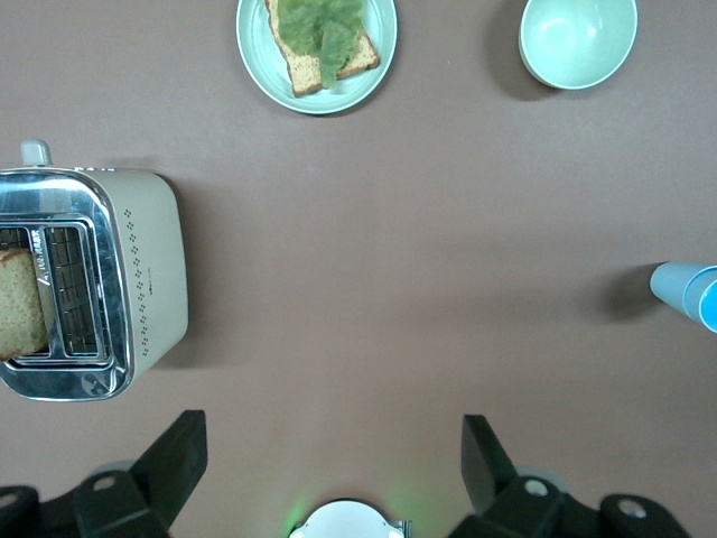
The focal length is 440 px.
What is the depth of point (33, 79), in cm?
57.2
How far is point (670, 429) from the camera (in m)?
0.67
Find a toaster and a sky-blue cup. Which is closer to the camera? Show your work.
Toaster: at (101, 230), depth ~ 43.6 cm
Sky-blue cup: at (686, 286), depth ~ 54.3 cm
Compare the depths: 43.6 < 54.3
Closer: toaster
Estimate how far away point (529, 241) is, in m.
0.61
